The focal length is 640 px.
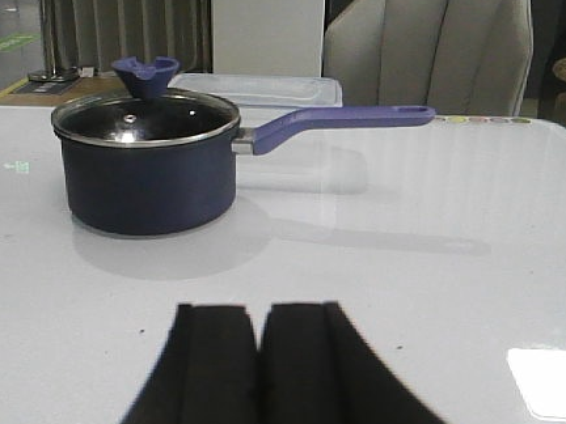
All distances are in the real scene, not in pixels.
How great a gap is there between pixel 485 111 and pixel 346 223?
0.966 meters

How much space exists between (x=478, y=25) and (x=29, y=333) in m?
1.294

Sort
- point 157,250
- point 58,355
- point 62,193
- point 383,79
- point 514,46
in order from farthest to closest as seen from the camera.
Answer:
point 383,79 > point 514,46 > point 62,193 > point 157,250 > point 58,355

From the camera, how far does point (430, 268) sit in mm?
538

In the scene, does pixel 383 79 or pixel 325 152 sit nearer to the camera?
pixel 325 152

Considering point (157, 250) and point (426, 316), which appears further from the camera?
point (157, 250)

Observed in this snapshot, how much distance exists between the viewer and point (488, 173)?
734mm

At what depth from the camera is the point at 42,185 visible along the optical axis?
66.2 cm

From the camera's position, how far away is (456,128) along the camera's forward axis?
0.874 m

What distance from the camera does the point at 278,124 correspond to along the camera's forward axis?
23.55 inches

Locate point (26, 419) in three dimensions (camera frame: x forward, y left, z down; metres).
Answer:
(0.367, 0.145, 0.117)

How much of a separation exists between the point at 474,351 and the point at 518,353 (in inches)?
1.08

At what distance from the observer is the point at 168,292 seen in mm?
489

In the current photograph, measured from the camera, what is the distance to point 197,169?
1.826ft

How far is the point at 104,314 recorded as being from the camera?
18.15 inches

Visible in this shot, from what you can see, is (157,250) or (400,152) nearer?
(157,250)

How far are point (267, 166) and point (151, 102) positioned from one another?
0.571ft

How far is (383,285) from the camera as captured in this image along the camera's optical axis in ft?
1.679

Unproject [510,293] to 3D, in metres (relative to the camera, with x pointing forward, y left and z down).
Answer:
(0.509, -0.172, 0.062)

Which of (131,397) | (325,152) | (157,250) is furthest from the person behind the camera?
(325,152)

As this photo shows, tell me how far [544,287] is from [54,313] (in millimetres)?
370

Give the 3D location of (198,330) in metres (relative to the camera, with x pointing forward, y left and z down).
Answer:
(0.101, 0.013, 0.018)

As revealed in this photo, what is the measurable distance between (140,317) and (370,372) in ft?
1.272
